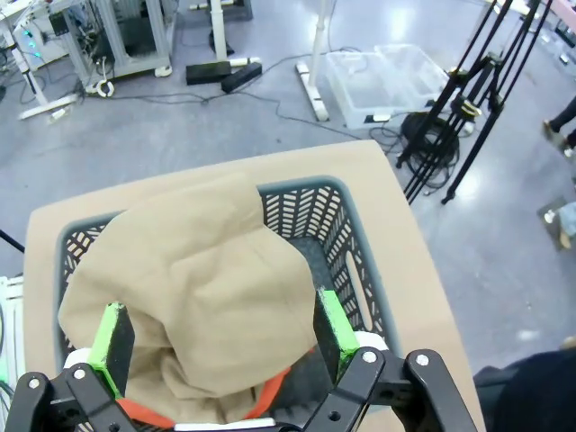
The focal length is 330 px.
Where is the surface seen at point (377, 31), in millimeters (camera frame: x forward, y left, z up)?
(2136, -680, 1459)

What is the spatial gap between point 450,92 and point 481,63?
7.99 inches

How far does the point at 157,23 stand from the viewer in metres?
1.445

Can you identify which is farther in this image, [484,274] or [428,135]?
[428,135]

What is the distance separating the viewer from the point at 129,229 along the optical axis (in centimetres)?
22.9

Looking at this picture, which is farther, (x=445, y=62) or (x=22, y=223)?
(x=445, y=62)

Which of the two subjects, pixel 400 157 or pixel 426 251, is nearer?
pixel 426 251

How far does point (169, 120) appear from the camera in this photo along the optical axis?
161.5 centimetres

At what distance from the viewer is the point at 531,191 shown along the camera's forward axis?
156.1cm

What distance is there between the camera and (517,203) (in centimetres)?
150.9

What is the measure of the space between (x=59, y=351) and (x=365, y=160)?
46.6 centimetres

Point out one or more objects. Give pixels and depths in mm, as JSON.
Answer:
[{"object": "tan garment", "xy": [197, 270], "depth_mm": 234}]

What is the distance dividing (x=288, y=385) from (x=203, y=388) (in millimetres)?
145

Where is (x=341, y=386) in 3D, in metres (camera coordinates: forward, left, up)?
(0.074, -0.013, -0.041)

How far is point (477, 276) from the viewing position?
1312mm

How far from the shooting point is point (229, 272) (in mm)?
247

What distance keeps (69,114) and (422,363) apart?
2.217 meters

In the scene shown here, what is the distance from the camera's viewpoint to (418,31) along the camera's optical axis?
2208mm
